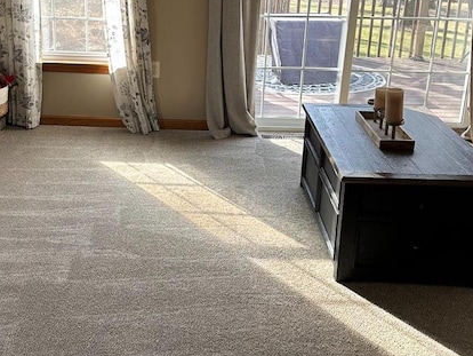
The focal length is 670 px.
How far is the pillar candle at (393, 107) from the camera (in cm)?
327.1
